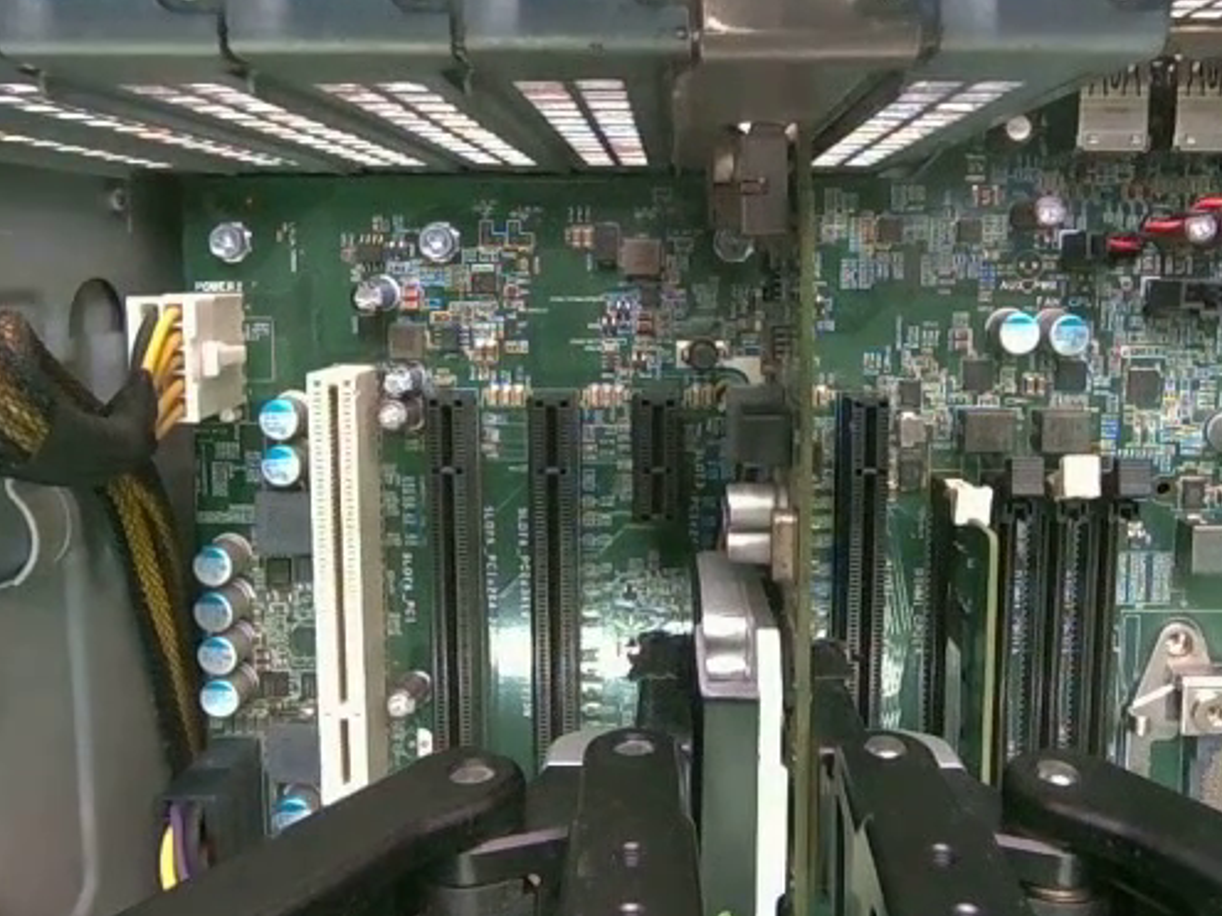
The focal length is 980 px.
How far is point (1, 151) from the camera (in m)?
0.141
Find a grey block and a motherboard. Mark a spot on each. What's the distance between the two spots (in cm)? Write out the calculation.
Grey block: at (282, 512), depth ≈ 19.5 cm
Motherboard: at (1144, 514), depth ≈ 19.9 cm
Gap in the image plane ≈ 17.5 cm
Depth gap = 19.9 − 19.5 = 0.4 cm
Straight-line distance = √(gap in the image plane² + depth gap²) = √(17.5² + 0.4²) = 17.5 cm
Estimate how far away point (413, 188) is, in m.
0.193
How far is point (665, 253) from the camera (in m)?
0.194
